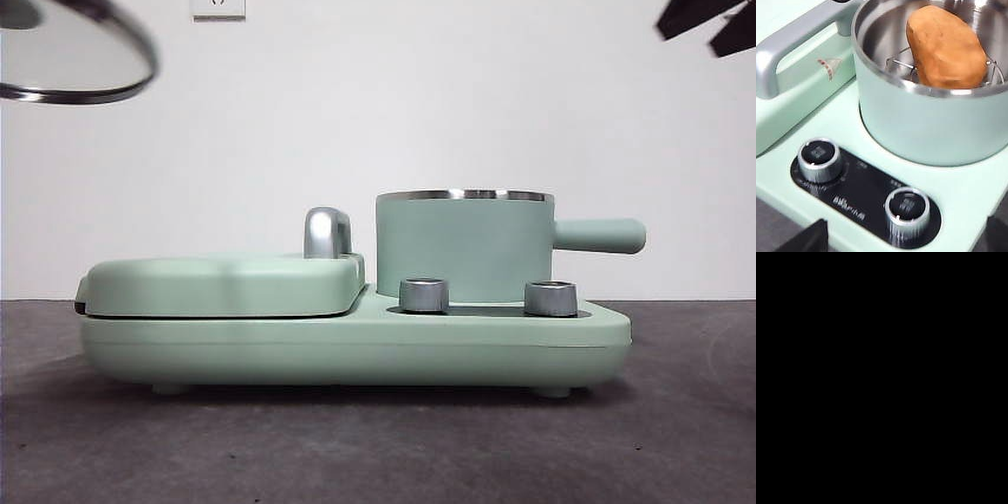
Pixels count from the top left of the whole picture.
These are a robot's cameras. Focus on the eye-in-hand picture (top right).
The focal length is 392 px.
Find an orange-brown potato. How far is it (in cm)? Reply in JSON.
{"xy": [946, 46], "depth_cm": 31.1}
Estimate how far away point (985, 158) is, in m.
0.338
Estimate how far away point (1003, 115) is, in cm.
30.0
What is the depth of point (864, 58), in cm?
28.6
